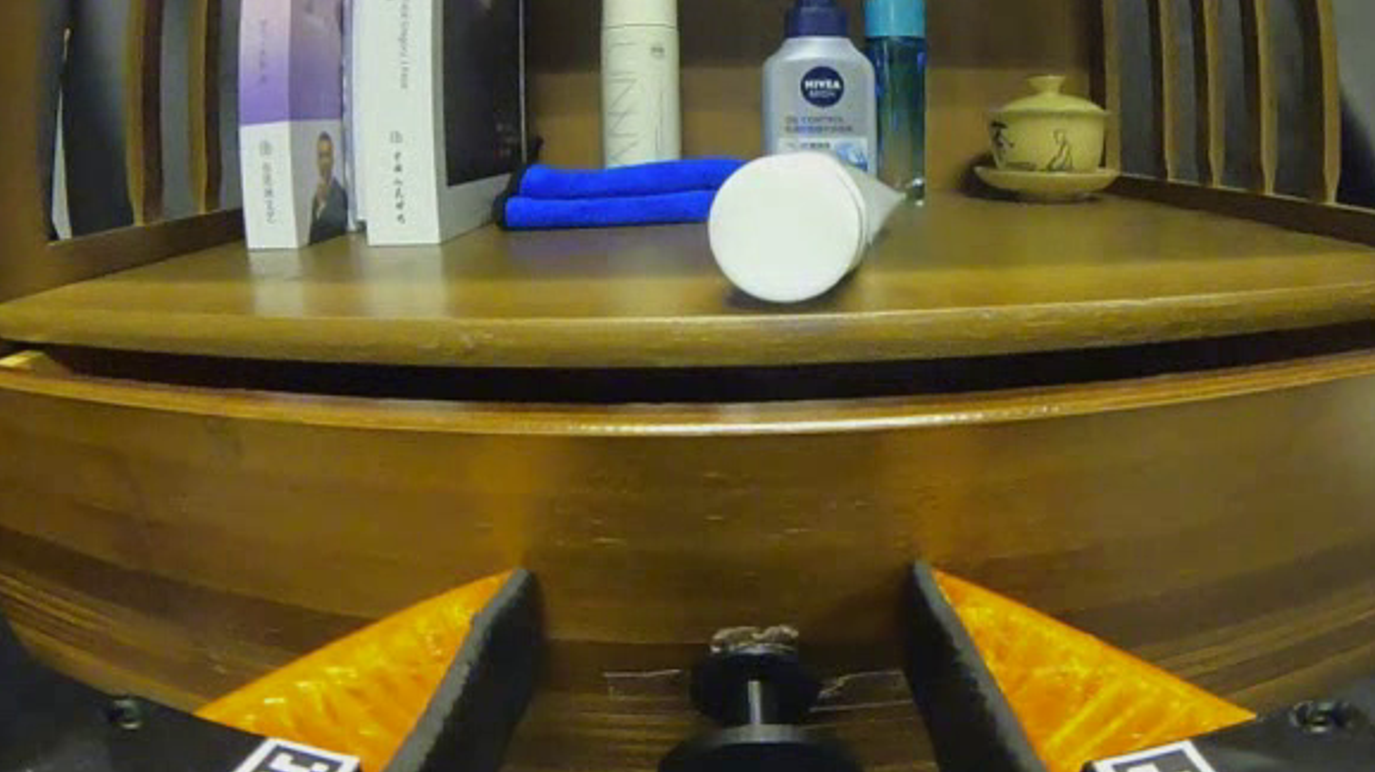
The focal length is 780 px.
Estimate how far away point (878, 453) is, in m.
0.139
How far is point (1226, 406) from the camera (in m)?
0.140
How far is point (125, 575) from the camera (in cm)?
14.3
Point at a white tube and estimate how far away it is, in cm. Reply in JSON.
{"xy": [801, 213], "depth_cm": 18.3}
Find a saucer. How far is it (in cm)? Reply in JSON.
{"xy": [1023, 182], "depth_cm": 42.9}
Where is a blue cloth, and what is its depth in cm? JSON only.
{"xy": [663, 177], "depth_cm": 36.1}
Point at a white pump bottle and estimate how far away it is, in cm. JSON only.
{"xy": [642, 10], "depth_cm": 39.7}
